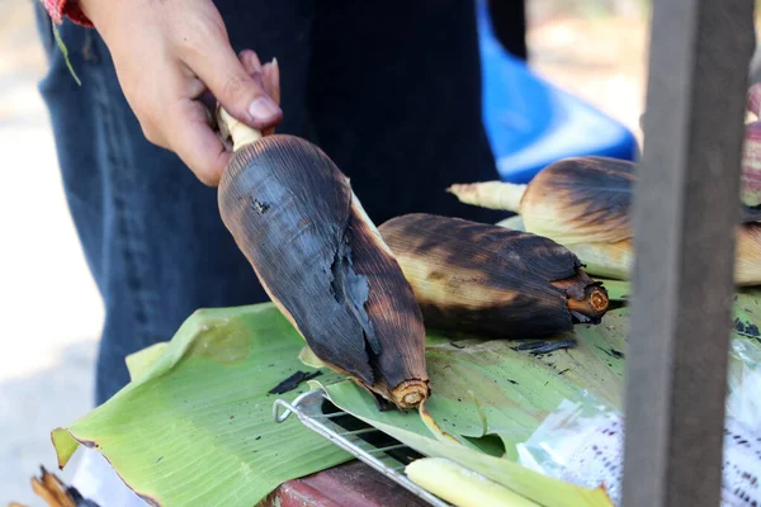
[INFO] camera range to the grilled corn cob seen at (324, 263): 857mm.
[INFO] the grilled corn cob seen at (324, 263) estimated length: 215mm.
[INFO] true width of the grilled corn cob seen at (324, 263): 75mm.
